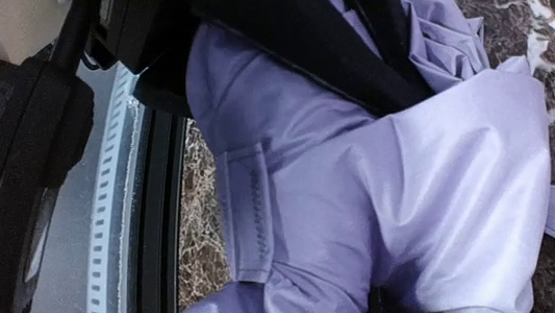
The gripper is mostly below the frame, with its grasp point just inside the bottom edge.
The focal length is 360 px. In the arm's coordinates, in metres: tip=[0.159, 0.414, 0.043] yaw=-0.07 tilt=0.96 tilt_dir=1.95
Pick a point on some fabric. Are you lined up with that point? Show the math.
Fabric: at (447, 186)
Spot straight below the gripper: (313, 305)
Gap right in the picture ≈ 0.041 m
Gap up in the picture ≈ 0.030 m
Picture right, in the arm's axes = (cos(yaw), sin(yaw)) = (cos(-0.07), sin(-0.07)) = (0.998, -0.070)
Picture up, in the arm's axes = (-sin(yaw), cos(yaw)) = (0.070, 0.998)
Move = gap right · picture right + gap up · picture up = 0.041 · (0.998, -0.070) + 0.030 · (0.070, 0.998) = (0.043, 0.027) m
New position = tip + move = (0.159, 0.414) + (0.043, 0.027) = (0.202, 0.441) m
Length of the move = √(0.043² + 0.027²) = 0.051 m
Lined up (within 0.02 m)? 0.051 ≥ 0.02, so no
